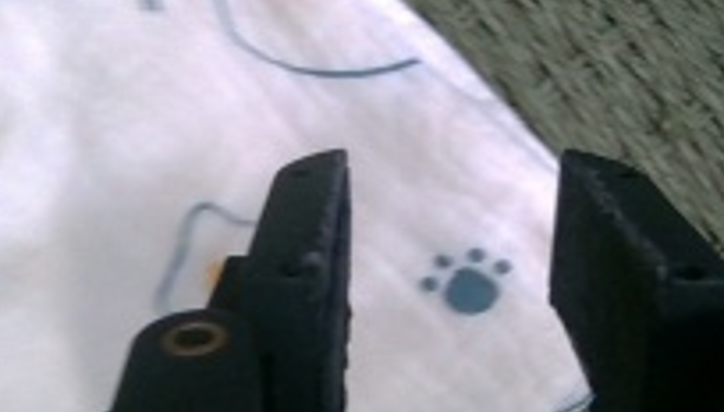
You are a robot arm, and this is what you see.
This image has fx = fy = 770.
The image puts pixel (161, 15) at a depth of 0.157 meters.
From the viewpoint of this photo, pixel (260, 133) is 0.160 meters away.
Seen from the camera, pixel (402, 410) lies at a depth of 0.161 meters.
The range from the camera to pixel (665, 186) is 0.177 meters.
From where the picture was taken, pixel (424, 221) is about 0.164 meters away.
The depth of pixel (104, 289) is 0.158 meters.
